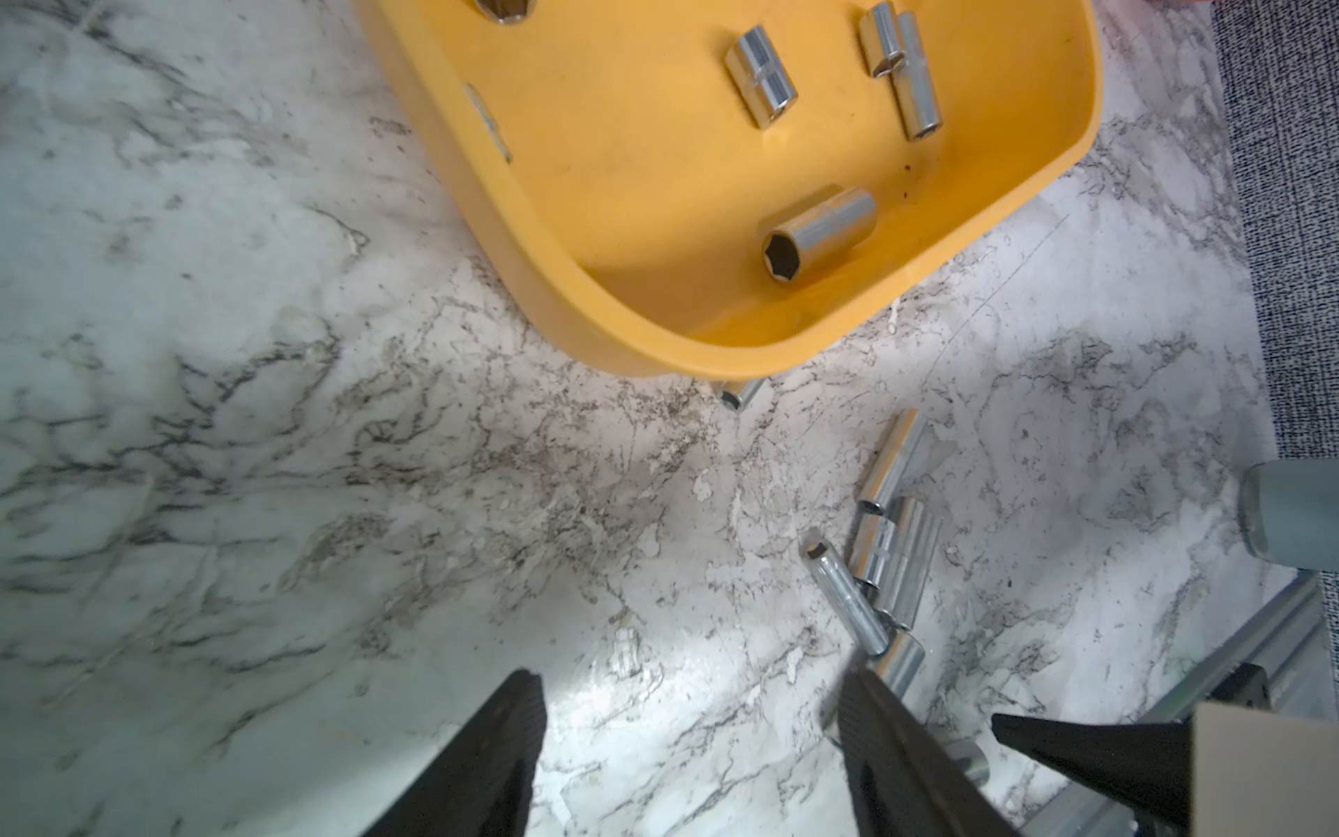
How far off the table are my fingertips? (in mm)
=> 50
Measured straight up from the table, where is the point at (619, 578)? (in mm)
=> 0
